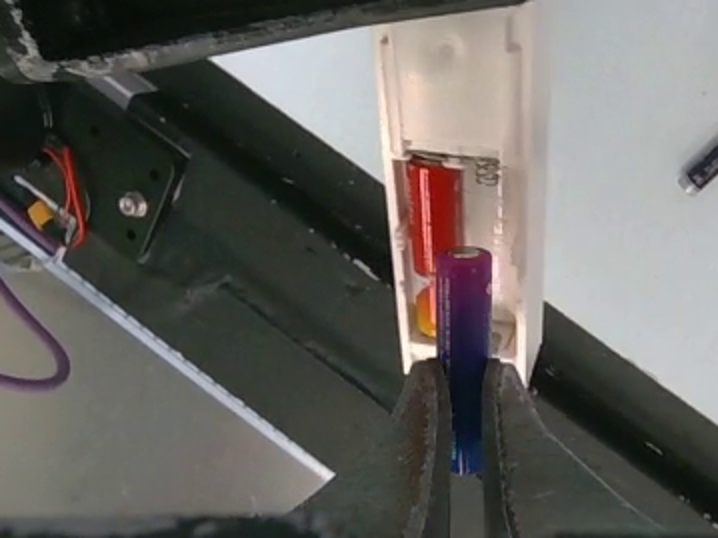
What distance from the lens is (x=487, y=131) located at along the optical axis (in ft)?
0.457

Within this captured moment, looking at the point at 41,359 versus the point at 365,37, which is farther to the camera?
the point at 41,359

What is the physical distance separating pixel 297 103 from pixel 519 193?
0.837ft

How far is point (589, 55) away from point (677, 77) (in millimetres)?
37

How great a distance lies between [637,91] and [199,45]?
0.749 feet

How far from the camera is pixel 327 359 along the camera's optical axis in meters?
0.423

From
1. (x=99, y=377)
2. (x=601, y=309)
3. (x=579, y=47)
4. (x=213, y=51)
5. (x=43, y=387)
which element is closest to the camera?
(x=213, y=51)

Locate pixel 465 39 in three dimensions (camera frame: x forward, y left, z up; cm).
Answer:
(13.1, -1.8, 3.9)

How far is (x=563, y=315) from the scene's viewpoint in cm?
35.9

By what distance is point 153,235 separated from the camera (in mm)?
442

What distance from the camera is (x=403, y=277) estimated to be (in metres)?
0.168

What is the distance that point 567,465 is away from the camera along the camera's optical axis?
90 millimetres

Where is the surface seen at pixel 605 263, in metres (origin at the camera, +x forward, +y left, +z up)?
(0.339, -0.110, 0.003)

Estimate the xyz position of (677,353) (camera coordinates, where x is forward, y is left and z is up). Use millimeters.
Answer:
(338, -144, -38)

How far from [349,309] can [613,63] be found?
179 mm

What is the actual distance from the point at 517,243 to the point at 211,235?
29.8 cm

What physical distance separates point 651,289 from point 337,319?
16.1 centimetres

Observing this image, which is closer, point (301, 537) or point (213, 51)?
point (301, 537)

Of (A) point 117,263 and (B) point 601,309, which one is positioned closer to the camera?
(B) point 601,309

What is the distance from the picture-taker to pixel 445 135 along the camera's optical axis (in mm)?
143

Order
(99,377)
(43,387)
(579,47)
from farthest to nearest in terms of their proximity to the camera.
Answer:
1. (99,377)
2. (43,387)
3. (579,47)

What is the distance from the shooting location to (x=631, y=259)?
0.333 m

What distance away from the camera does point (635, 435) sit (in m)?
0.366
